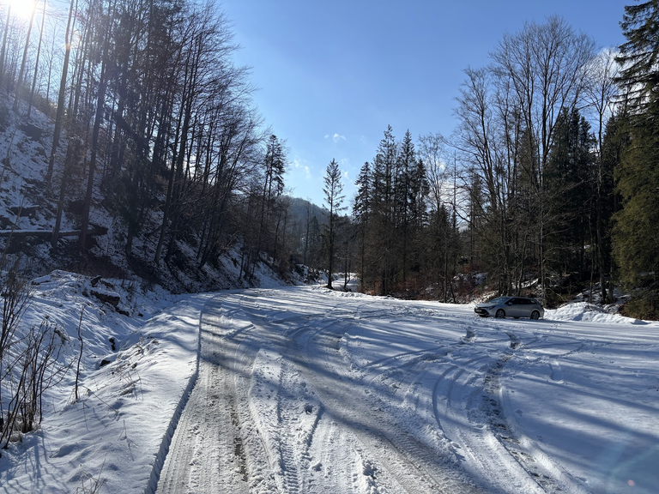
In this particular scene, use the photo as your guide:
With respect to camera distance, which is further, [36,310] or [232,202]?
[232,202]

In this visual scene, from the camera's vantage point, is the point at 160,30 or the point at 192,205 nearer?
the point at 160,30

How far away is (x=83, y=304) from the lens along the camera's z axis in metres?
9.54

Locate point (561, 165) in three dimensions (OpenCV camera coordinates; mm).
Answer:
(22089, -7799, 33750)

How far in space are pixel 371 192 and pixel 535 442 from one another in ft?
130

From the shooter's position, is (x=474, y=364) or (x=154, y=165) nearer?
(x=474, y=364)

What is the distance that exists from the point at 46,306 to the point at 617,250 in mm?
27273

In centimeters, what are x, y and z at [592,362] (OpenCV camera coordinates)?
(610, 268, 823)

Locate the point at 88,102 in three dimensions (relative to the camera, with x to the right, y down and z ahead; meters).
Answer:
(-17.86, -10.73, 26.31)

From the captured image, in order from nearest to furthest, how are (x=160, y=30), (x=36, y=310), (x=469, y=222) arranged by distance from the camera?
1. (x=36, y=310)
2. (x=160, y=30)
3. (x=469, y=222)

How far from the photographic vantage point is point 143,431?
406cm

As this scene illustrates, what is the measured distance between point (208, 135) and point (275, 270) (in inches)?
947

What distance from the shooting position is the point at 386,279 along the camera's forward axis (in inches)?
1432

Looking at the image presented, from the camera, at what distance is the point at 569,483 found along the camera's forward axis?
3.73 metres

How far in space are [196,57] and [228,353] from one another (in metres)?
22.3

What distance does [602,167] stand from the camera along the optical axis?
26812 millimetres

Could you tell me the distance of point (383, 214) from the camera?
1437 inches

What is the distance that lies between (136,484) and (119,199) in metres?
24.1

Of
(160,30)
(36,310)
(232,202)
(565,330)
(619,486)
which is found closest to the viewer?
(619,486)

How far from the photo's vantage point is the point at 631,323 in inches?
595

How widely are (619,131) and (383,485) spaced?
26.5 meters

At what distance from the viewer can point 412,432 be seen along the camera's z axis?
4664mm

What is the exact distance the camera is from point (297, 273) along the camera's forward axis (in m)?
55.8
